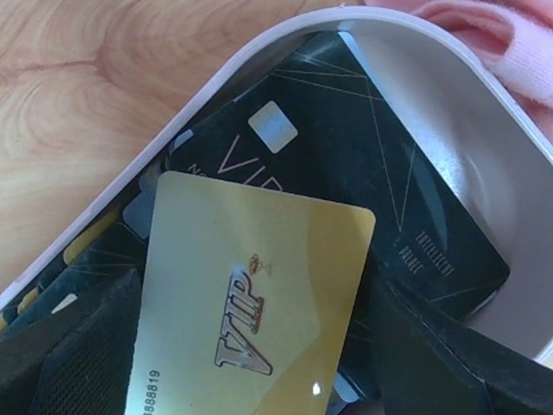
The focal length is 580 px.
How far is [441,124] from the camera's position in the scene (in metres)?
0.150

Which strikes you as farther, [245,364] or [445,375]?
[245,364]

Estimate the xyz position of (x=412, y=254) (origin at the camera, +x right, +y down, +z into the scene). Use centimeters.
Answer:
(3.6, 1.2, 15.5)

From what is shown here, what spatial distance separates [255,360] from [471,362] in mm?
74

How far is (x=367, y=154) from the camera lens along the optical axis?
0.150m

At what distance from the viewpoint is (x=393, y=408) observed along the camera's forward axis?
0.383 ft

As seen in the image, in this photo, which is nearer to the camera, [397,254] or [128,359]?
[128,359]

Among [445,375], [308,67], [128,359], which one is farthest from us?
[308,67]

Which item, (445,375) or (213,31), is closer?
(445,375)

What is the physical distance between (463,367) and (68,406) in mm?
58

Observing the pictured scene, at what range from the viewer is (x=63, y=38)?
0.158 meters

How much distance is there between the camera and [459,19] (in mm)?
130

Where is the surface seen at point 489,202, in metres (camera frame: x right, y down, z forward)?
(0.058, -0.001, 0.159)

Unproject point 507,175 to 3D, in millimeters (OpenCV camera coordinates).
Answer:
(59, -8, 148)

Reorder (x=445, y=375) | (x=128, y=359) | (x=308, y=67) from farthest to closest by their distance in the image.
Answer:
(x=308, y=67), (x=128, y=359), (x=445, y=375)

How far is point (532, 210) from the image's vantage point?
14.8 centimetres

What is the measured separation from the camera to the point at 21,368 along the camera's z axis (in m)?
0.080

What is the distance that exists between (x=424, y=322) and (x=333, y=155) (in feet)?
0.184

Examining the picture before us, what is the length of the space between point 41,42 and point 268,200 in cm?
7.9

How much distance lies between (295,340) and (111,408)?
0.055 meters

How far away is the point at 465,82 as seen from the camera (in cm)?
12.8

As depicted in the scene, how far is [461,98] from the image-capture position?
0.452 feet
